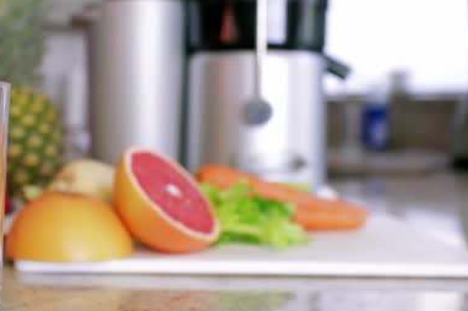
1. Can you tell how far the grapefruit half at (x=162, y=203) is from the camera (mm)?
870
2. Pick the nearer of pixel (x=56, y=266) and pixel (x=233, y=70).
pixel (x=56, y=266)
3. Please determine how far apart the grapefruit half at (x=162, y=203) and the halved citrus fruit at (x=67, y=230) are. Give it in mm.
96
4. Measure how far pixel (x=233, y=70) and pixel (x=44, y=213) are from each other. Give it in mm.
448
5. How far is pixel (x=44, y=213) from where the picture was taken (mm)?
836
